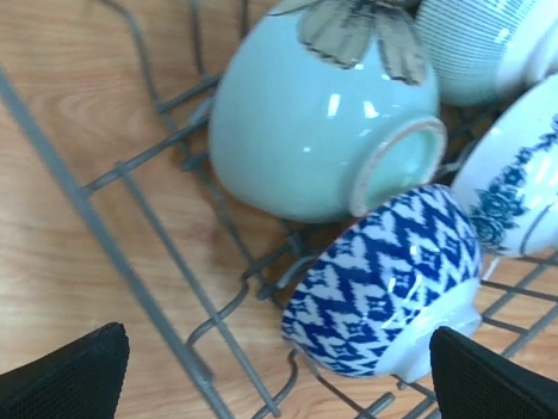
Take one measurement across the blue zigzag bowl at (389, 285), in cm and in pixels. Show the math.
Physical span ≈ 9.5 cm
Edge pixels: (319, 362), (471, 226)
Span in the image = √((471 - 319)² + (362 - 226)²) = 204 px
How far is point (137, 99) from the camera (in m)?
0.26
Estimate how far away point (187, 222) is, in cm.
28.2
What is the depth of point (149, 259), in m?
0.28
